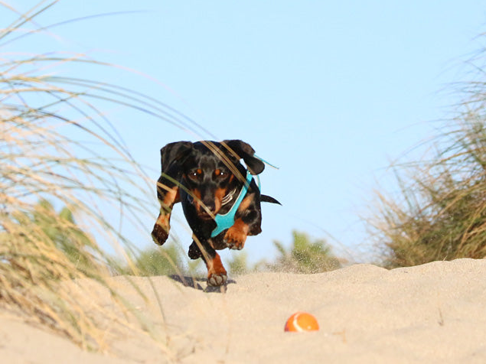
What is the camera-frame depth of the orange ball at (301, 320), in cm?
549.6
